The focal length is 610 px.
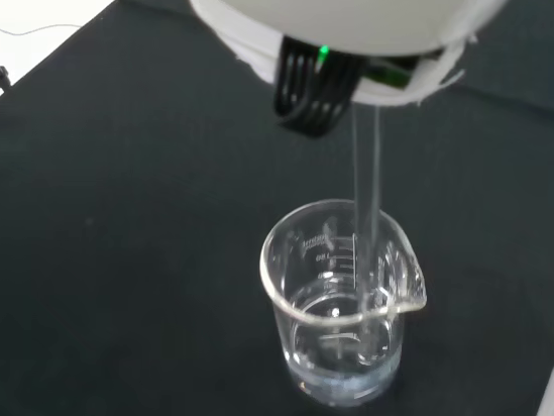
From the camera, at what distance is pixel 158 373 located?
0.346 metres

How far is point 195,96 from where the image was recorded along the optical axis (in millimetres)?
499

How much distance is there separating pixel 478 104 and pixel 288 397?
0.867 ft

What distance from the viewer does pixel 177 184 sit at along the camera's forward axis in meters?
0.438

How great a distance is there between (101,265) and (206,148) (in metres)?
0.117

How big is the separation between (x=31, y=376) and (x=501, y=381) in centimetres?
25.8

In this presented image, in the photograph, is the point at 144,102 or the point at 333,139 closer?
the point at 333,139

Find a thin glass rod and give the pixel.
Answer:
[367,215]

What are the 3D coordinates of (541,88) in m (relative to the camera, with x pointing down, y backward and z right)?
(-0.090, -0.464, 0.199)

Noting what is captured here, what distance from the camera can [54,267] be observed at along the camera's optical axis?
402 millimetres

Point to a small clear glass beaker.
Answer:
(342, 303)

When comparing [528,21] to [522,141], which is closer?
[522,141]

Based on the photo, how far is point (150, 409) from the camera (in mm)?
333

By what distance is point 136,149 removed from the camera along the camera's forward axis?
1.527 feet

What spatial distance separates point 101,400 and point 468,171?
0.272 metres

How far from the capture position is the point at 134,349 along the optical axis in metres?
0.357

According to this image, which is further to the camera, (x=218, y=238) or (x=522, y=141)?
(x=522, y=141)

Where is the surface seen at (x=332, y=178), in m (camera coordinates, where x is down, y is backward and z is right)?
(-0.021, -0.427, 0.039)

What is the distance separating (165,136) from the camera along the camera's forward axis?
47.1cm
